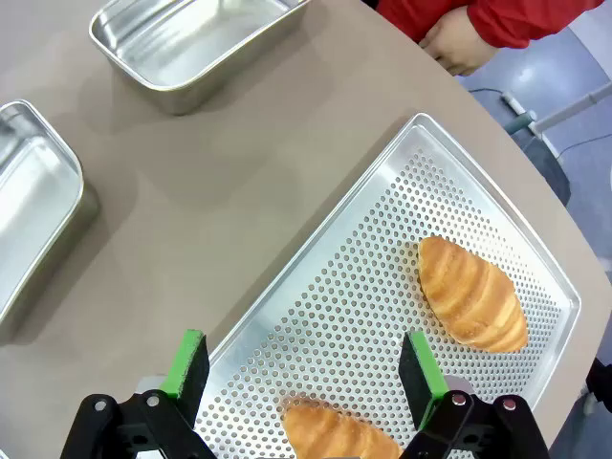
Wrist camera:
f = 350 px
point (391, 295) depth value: 280 millimeters.
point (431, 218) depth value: 298 millimeters.
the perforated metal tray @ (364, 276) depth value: 277 millimeters.
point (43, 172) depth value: 231 millimeters.
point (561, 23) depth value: 284 millimeters.
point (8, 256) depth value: 214 millimeters.
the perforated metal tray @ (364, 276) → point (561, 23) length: 402 millimeters.
